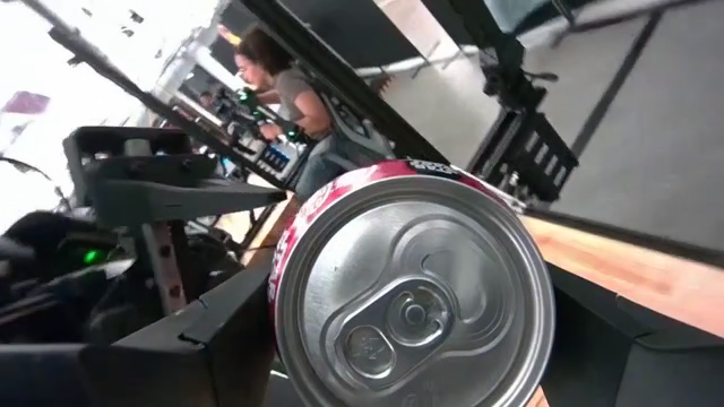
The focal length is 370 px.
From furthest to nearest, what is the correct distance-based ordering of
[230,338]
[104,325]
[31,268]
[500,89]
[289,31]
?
1. [500,89]
2. [289,31]
3. [31,268]
4. [104,325]
5. [230,338]

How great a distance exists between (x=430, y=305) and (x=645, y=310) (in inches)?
1.58

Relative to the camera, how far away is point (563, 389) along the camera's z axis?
78mm

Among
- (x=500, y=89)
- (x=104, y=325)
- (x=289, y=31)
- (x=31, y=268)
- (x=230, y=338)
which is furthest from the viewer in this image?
(x=500, y=89)

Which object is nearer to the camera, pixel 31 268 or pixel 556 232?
pixel 31 268

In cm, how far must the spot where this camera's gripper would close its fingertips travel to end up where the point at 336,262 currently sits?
3.7

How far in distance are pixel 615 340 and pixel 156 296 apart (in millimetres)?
197

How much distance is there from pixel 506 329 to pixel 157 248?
0.17 m

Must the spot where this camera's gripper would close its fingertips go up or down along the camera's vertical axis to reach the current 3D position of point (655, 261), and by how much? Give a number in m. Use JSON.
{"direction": "down", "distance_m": 0.050}

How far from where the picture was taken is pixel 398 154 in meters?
0.65

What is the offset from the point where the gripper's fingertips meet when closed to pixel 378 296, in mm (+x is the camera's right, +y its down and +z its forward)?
(-7, -1, -34)

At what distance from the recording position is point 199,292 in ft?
0.66

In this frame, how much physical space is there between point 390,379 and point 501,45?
28.63 inches

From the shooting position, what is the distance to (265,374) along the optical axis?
8.6cm

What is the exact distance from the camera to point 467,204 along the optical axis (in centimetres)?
7.7

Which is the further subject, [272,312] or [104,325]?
[104,325]

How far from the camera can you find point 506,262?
0.251ft

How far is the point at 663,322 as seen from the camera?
0.06 meters

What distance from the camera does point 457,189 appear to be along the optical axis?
0.251 ft

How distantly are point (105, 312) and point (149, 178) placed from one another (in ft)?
0.23

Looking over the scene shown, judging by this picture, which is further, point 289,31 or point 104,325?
point 289,31

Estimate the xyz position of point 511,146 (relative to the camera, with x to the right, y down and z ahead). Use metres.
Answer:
(0.300, -0.123, 0.743)

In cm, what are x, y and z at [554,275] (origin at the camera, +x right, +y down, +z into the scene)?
(4.4, 1.6, 8.5)

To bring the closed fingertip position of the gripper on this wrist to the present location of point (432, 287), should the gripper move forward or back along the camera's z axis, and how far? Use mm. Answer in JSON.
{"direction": "back", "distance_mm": 34}

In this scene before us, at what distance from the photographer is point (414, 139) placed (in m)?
0.63

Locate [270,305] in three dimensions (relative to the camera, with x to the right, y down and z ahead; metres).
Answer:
(-0.022, 0.023, 0.085)

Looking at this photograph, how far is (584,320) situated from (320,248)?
54mm
